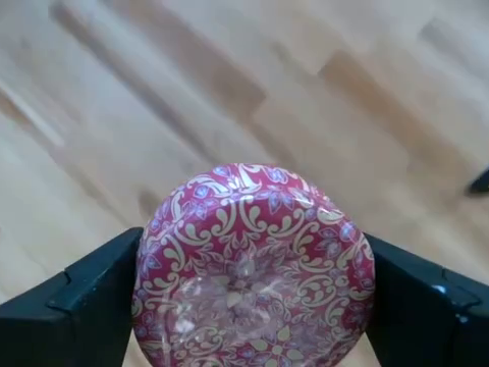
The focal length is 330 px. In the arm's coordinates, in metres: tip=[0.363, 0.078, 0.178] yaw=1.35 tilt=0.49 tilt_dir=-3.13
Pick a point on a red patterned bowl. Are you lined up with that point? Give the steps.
Red patterned bowl: at (254, 267)
Where the gripper would land: (249, 240)
Offset right in the image ≈ 0.002 m
Offset up in the image ≈ -0.006 m
Image right, in the arm's axes = (cos(yaw), sin(yaw)) = (cos(1.35), sin(1.35)) = (0.219, 0.976)
Image up, in the arm's axes = (-sin(yaw), cos(yaw)) = (-0.976, 0.219)
Move = offset right × image right + offset up × image up = 0.002 × (0.219, 0.976) + (-0.006) × (-0.976, 0.219) = (0.006, 0.001) m
Goal = tip + move = (0.363, 0.078) + (0.006, 0.001) = (0.369, 0.079) m
Distance to move = √(0.006² + 0.001²) = 0.006 m
Lined up (within 0.02 m)? 0.006 < 0.02, so yes
